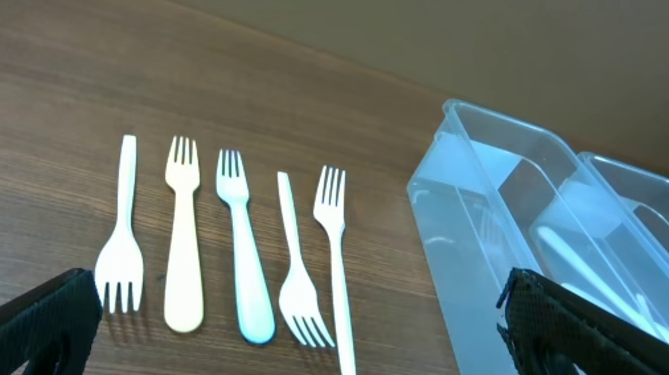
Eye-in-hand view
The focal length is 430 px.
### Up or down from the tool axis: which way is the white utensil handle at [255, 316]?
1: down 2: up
1

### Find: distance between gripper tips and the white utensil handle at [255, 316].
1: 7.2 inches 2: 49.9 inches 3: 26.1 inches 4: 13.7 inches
1

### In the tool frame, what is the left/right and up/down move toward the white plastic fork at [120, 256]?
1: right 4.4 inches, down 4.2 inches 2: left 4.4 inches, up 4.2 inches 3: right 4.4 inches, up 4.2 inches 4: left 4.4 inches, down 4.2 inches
4

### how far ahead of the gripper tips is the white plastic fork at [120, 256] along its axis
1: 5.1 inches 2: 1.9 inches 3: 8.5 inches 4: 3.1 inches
1

